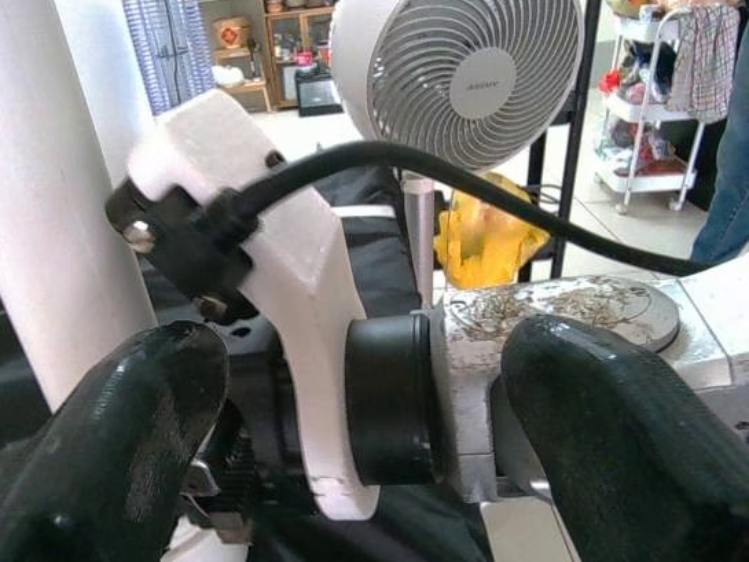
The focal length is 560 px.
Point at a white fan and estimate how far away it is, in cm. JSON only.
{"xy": [461, 76], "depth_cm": 52.8}
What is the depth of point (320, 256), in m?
0.123
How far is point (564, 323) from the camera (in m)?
0.091
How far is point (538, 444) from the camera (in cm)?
9.0
